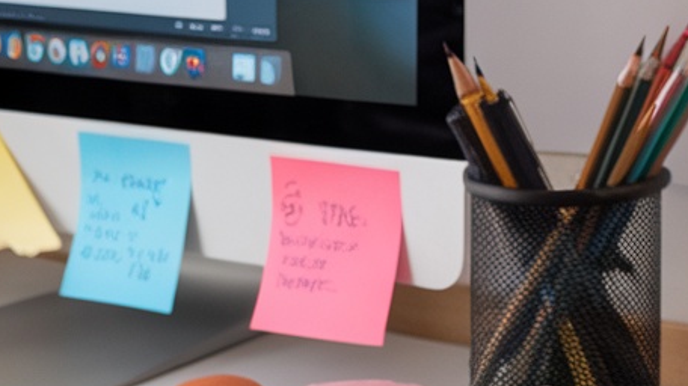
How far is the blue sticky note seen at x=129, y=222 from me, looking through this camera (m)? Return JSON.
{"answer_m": 1.32}
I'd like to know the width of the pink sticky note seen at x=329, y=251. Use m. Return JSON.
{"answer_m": 0.08}
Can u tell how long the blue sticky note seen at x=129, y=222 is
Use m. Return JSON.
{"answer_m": 0.08}
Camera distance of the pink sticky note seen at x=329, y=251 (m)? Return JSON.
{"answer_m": 1.26}
